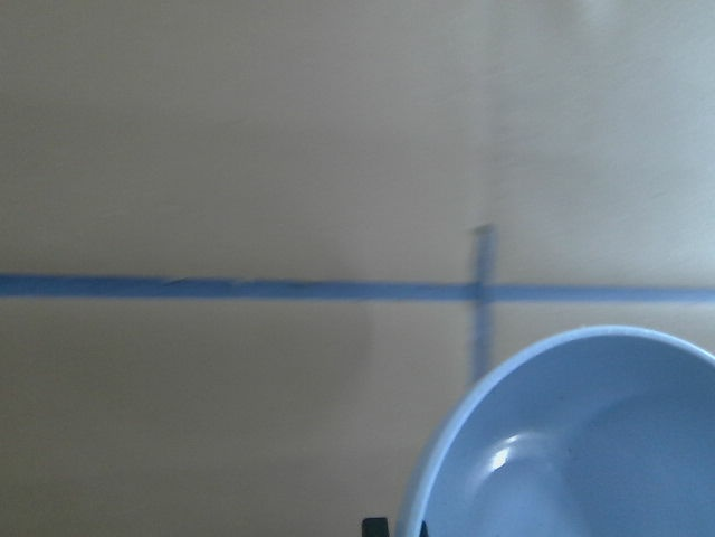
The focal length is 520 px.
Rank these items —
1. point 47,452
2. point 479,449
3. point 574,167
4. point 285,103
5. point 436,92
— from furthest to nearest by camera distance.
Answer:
point 574,167 → point 436,92 → point 285,103 → point 47,452 → point 479,449

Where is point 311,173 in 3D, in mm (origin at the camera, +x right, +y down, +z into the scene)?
(-25, -52, 278)

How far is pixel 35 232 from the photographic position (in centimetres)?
23.3

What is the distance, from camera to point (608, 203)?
0.348m

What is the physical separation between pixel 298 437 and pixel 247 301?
0.244 ft

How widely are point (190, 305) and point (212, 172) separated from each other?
0.221 ft

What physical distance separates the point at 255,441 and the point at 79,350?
0.092 m

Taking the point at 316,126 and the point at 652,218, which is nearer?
the point at 316,126

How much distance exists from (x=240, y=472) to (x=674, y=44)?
16.14 inches

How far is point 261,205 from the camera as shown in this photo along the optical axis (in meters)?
0.268

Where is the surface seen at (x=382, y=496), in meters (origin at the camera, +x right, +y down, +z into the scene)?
(0.013, 0.120, 0.278)

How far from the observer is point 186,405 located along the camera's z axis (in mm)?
249

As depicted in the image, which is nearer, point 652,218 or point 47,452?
point 47,452

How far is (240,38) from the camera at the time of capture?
271 mm

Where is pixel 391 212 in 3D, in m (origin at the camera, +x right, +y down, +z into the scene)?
(0.019, -0.033, 0.292)

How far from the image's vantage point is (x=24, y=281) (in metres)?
0.231

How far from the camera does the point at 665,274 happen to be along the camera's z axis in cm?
36.2

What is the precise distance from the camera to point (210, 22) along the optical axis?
26.6cm

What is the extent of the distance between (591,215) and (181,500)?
11.59 inches

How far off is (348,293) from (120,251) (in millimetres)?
114

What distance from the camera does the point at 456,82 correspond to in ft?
1.024

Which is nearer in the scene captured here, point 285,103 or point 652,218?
point 285,103

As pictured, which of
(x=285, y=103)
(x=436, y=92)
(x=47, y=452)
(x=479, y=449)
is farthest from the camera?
(x=436, y=92)
